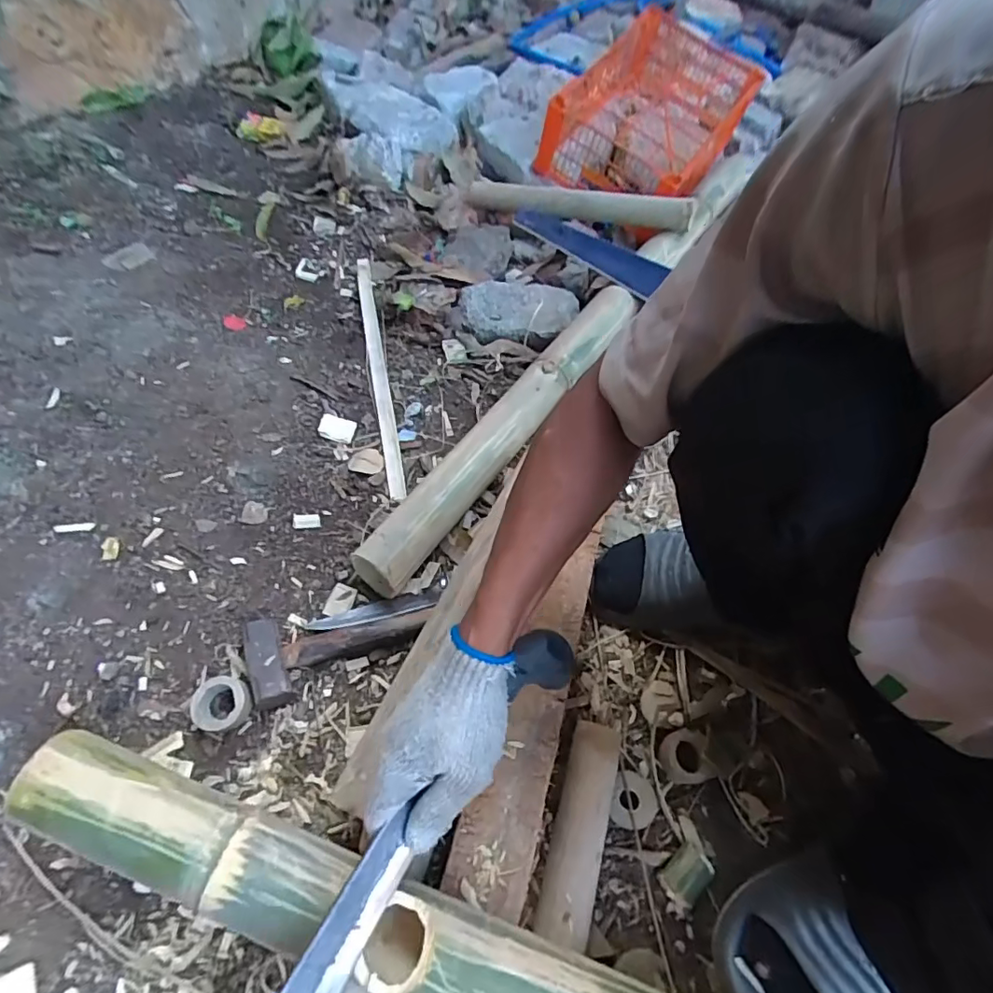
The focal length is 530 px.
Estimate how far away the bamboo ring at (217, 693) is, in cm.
49.8
